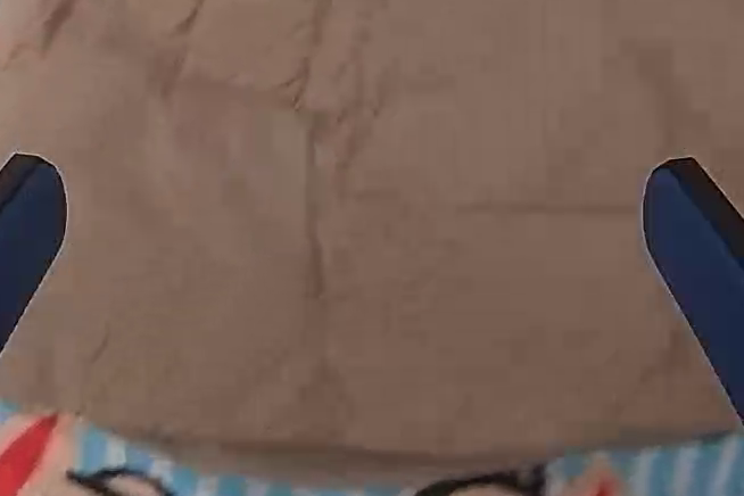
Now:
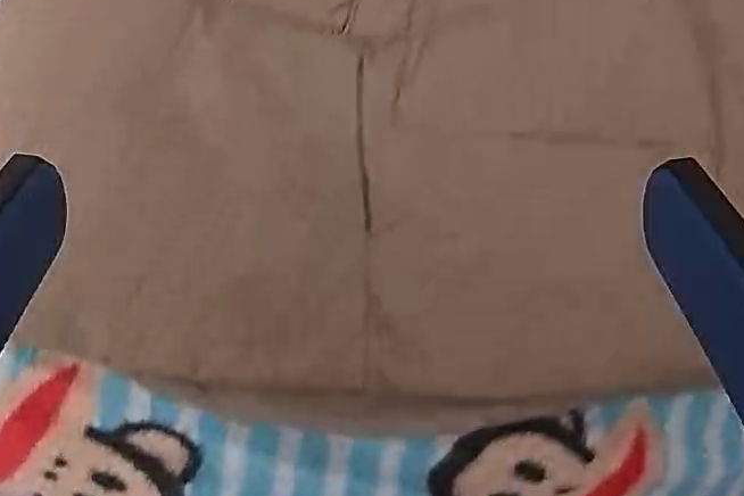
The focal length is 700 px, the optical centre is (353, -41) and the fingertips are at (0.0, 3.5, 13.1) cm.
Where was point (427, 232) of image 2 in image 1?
[379, 298]
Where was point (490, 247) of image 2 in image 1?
[444, 310]
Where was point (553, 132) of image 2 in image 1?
[504, 202]
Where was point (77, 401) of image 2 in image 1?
[58, 447]
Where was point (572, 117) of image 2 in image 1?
[525, 184]
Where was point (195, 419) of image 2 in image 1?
[166, 468]
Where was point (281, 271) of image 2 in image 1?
[238, 335]
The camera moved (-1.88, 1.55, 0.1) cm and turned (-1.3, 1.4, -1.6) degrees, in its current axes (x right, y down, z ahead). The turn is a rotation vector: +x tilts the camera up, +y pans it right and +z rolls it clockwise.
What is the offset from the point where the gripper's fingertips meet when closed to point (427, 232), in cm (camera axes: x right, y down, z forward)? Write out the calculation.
In image 1: (379, 298)
Lens distortion: significant, but it mostly cancels in the depth
With the camera's turn undone = (379, 298) rotated by (1.3, -1.4, 1.6) degrees = (353, 279)
Shift in x = 353 - 427 = -74 px
Pixels from centre = 353 - 353 = 0 px
Depth = (focal length * move right - pixels from centre * move ahead) / shift = (700 * (-1.88) - 0 * 0.1) / (-74) = (-1316 - 0) / (-74) = -1316 / (-74) = 17.8 cm
Right of the camera ~ 2.0 cm
Down from the camera ~ 7.4 cm
From the fingertips = (right, down, depth) - fingertips = (2.0, 7.4, 17.8) - (0.0, 3.5, 13.1) = (2.0, 3.9, 4.7) cm
Between the fingers? no
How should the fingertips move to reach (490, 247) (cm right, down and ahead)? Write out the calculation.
In image 1: (444, 310)
Lens distortion: significant, but it mostly cancels in the depth
With the camera's turn undone = (444, 310) rotated by (1.3, -1.4, 1.6) degrees = (416, 292)
Shift in x = 416 - 490 = -74 px
Pixels from centre = 416 - 353 = 63 px
Depth = (focal length * move right - pixels from centre * move ahead) / shift = (700 * (-1.88) - 63 * 0.1) / (-74) = (-1316 - 6.3) / (-74) = -1322.3 / (-74) = 17.9 cm
Right of the camera ~ 3.8 cm
Down from the camera ~ 8.0 cm
From the fingertips = (right, down, depth) - fingertips = (3.8, 8.0, 17.9) - (0.0, 3.5, 13.1) = (3.8, 4.5, 4.8) cm
Between the fingers? no
